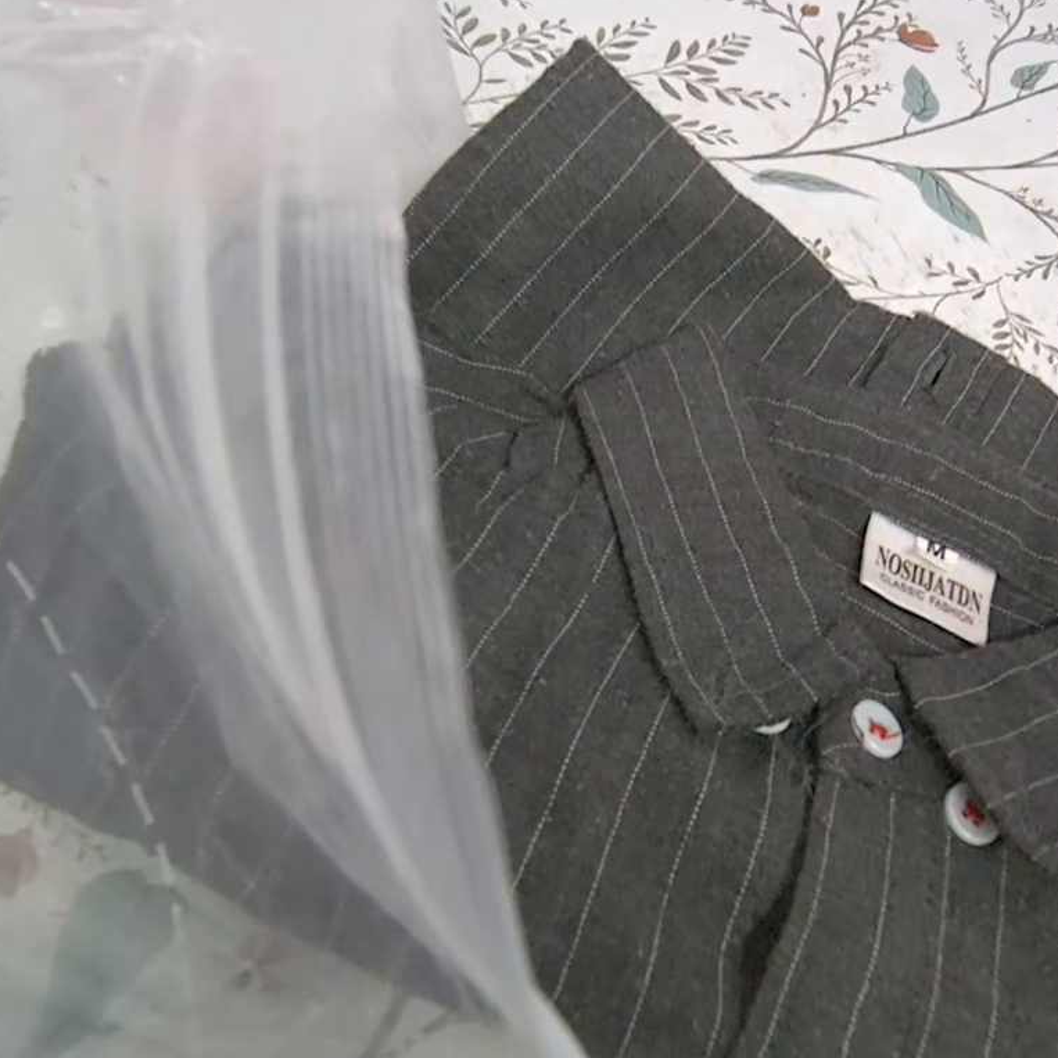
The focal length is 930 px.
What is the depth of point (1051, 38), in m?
0.353
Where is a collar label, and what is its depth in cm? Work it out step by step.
Location: (932, 580)
Endpoints: (863, 546), (989, 610)
Apparent span = √((989 − 863)² + (610 − 546)²) = 141 px
True span ≈ 3.1 cm
Distance from the camera = focal length × true span / apparent span = 930 × 3.1 / 141 = 20.4 cm
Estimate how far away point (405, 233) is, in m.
0.229
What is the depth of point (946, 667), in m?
0.190
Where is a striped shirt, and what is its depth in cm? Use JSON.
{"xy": [1024, 926], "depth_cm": 17.0}
